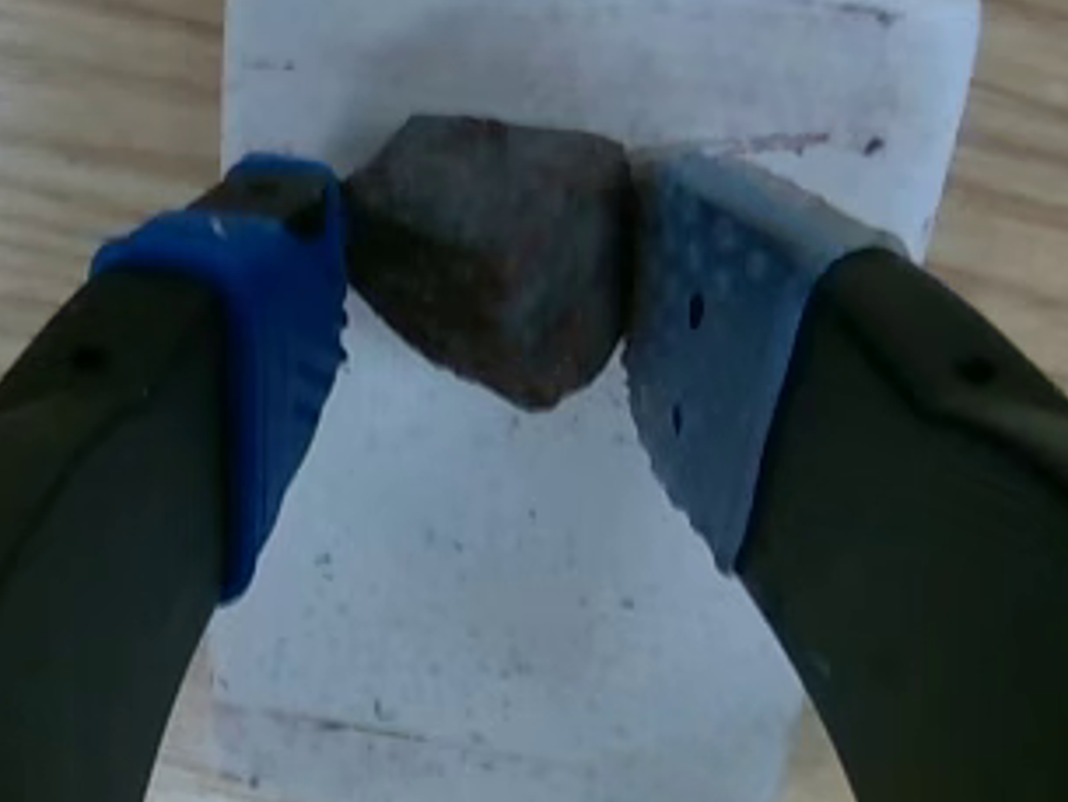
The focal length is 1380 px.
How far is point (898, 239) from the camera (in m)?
0.12
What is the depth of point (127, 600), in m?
0.10
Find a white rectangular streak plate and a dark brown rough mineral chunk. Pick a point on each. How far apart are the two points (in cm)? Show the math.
White rectangular streak plate: at (463, 625), depth ≈ 14.2 cm
Dark brown rough mineral chunk: at (502, 250), depth ≈ 12.9 cm
Offset across the image ≈ 3.9 cm
Depth offset = 14.2 − 12.9 = 1.3 cm
Distance = √(offset across the image² + depth offset²) = √(3.9² + 1.3²) = 4.1 cm
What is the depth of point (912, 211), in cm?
11.7
